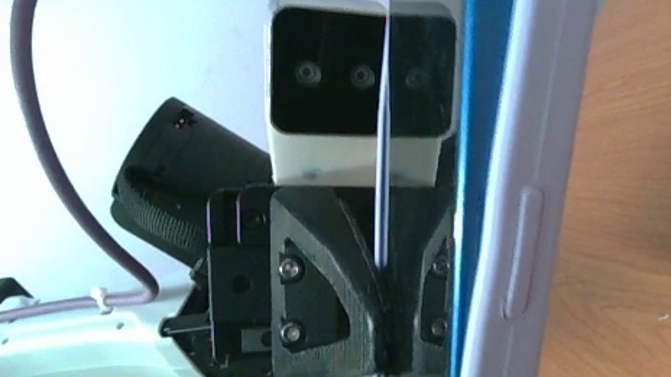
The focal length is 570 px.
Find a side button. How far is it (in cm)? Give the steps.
Position in the image: (531, 197)
Opposite edges: (513, 320), (534, 187)
Apparent size = sqrt((534 - 513)^2 + (320 - 187)^2) = 135 px
Real size ≈ 1.7 cm
Distance = focal length * real size / apparent size = 570 * 1.7 / 135 = 7.2 cm
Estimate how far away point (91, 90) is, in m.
0.653
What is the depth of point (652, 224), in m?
0.392
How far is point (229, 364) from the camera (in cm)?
21.0
